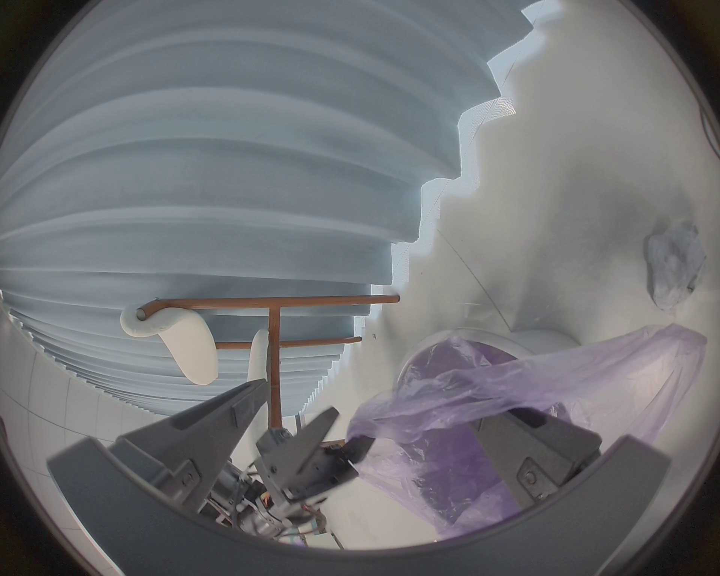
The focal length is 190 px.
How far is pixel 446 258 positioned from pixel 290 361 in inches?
35.44

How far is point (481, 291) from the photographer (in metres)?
0.371

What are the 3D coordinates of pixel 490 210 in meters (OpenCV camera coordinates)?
(0.279, -0.164, 0.348)

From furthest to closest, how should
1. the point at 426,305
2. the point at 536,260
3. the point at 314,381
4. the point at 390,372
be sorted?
1. the point at 314,381
2. the point at 390,372
3. the point at 426,305
4. the point at 536,260

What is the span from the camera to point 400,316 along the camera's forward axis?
2.092 feet

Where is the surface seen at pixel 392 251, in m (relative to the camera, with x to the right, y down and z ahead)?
(0.120, -0.135, 0.686)

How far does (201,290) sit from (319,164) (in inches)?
20.03

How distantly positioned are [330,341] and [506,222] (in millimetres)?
778

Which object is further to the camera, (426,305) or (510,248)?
(426,305)

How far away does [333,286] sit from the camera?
2.168ft

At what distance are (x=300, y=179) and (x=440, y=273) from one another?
40.1cm

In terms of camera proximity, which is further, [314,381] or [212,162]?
[314,381]

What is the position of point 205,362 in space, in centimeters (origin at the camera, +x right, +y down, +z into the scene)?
(-55.8, 26.8, 56.7)

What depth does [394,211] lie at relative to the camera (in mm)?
466

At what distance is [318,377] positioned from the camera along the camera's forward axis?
1.421 meters

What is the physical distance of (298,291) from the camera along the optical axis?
620mm

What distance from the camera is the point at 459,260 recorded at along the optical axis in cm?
42.9

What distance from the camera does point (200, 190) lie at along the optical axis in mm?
277

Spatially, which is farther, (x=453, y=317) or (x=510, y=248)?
(x=453, y=317)

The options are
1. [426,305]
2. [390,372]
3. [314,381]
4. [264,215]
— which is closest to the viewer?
[264,215]

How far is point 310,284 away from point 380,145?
1.458 ft

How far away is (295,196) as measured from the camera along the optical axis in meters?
0.360

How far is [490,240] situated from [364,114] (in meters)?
0.337
